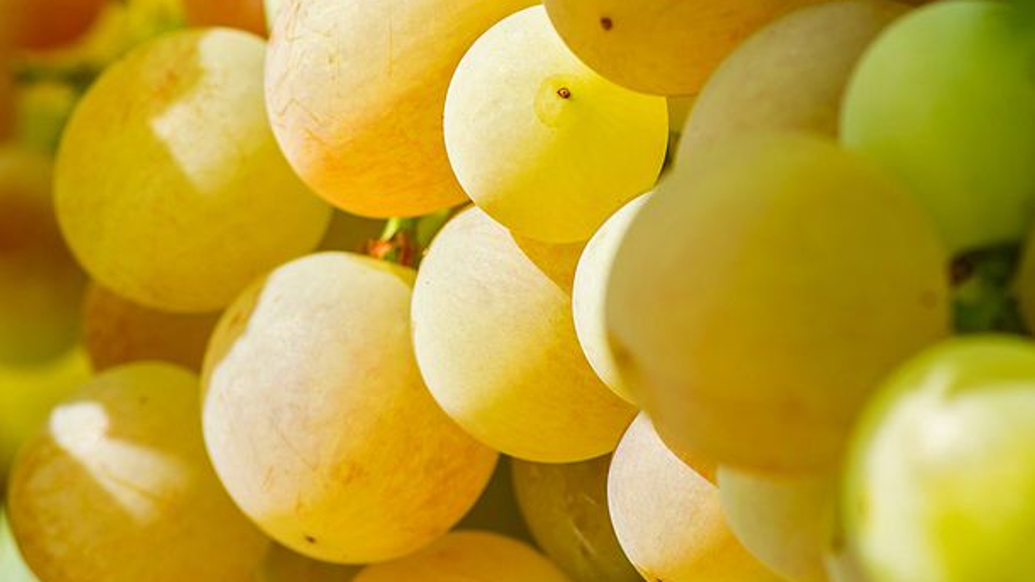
open gripper how much for the yellow grape at (772, 299) (m)?
=> 0.02 m
So how far away from us is the yellow grape at (772, 299) in this picture (m)?
=> 0.16 m
